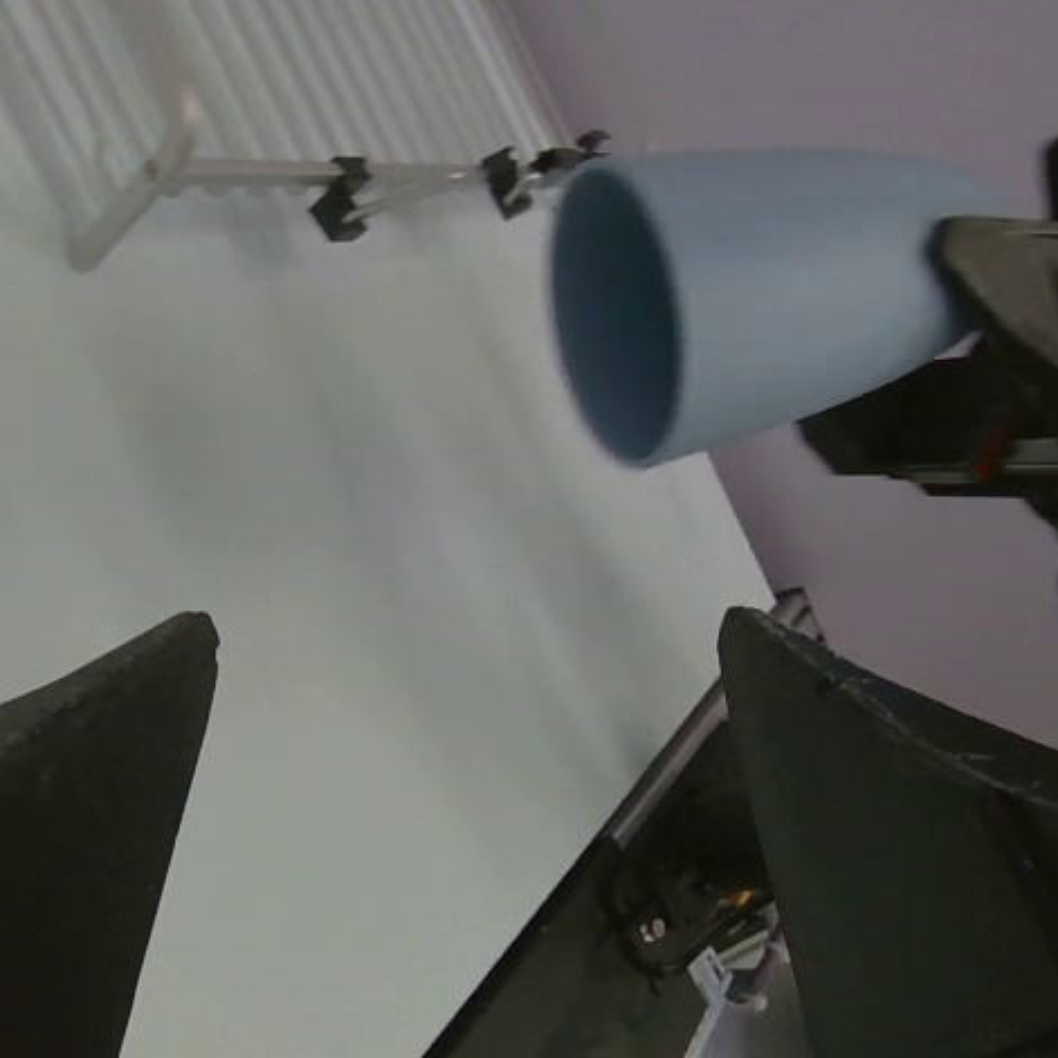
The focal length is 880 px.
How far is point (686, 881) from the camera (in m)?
0.516
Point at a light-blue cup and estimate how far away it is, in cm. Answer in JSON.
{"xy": [740, 293], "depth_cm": 20.2}
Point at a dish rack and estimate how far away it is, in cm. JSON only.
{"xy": [374, 97], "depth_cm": 55.0}
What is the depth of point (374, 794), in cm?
39.2
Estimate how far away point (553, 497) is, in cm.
55.9
